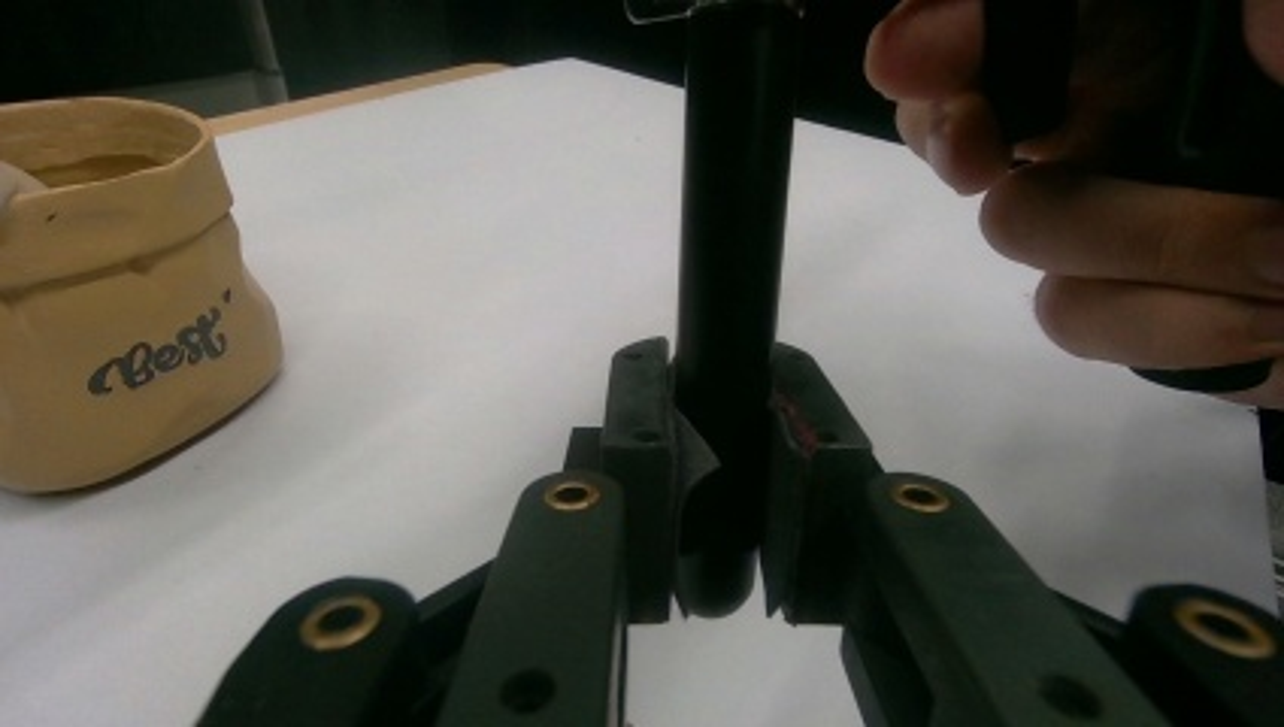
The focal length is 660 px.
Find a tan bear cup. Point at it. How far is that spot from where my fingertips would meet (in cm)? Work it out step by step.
Where the fingertips would meet: at (699, 408), depth ≈ 11.4 cm
Tan bear cup: at (140, 334), depth ≈ 16.0 cm
Ahead = object depth − fingertip depth = 16.0 − 11.4 = 4.6 cm
Right of the fingertips ≈ -13.3 cm
Down from the fingertips ≈ -1.5 cm
Total distance = √(ahead² + right² + down²) = √(4.6² + (-13.3)² + (-1.5)²) = 14.2 cm
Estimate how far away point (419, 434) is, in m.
0.197
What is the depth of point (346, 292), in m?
0.256
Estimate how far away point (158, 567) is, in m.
0.156
